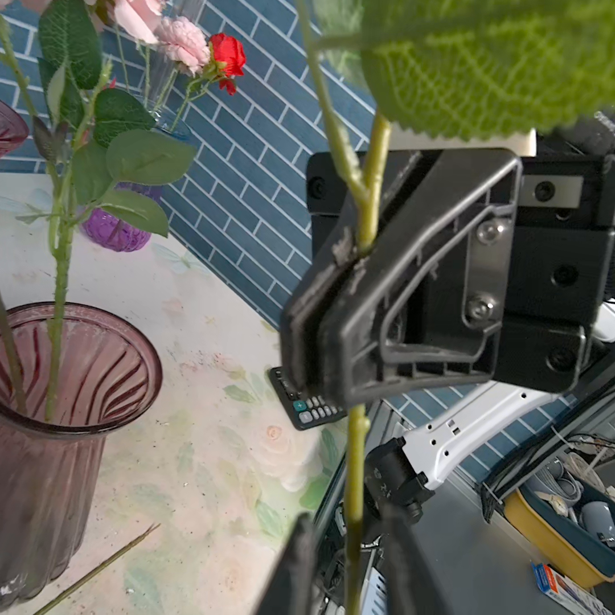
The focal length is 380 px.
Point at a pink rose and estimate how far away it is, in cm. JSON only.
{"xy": [185, 46], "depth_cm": 58.8}
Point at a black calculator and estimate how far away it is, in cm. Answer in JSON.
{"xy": [310, 411], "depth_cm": 65.0}
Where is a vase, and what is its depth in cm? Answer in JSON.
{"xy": [3, 528], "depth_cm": 26.1}
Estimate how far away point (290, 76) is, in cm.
73.0
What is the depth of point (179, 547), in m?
0.397
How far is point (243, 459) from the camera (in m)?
0.520
